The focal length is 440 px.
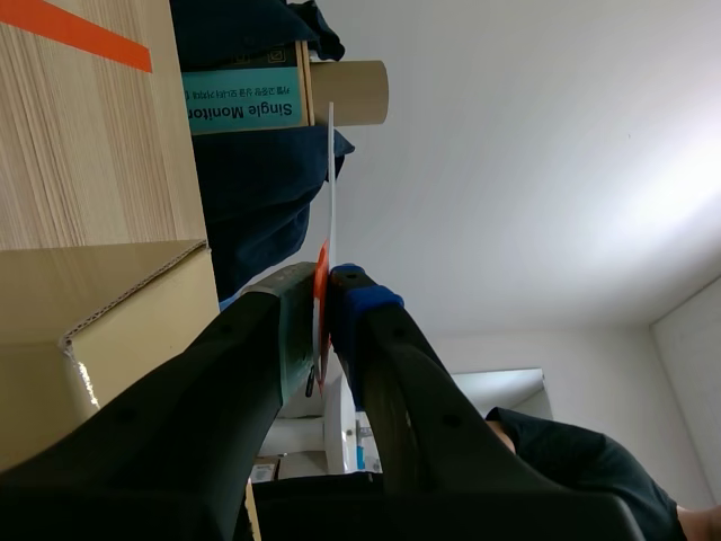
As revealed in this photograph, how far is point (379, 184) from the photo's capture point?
1375mm

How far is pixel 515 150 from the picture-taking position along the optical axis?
1.255 metres

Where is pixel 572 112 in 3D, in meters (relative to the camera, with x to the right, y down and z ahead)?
(0.534, -0.405, 1.136)

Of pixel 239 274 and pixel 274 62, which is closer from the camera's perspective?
pixel 274 62

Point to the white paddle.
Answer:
(332,169)

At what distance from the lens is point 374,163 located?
1297 mm

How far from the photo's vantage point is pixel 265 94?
503mm

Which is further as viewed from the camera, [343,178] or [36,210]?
[343,178]

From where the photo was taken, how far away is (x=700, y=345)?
207.9cm

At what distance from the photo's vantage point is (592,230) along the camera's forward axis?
160.6cm

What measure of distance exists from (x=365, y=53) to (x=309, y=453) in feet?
6.291

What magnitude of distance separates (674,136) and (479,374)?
5.171ft

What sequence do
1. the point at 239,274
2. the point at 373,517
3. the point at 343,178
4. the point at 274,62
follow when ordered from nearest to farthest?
the point at 373,517, the point at 274,62, the point at 239,274, the point at 343,178

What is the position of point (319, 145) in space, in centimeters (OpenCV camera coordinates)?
(-5.8, -14.6, 53.0)

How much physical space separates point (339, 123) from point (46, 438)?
1.705 ft

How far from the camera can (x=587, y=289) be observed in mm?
2033

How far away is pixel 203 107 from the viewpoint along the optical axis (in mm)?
495

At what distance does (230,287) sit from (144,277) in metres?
0.490
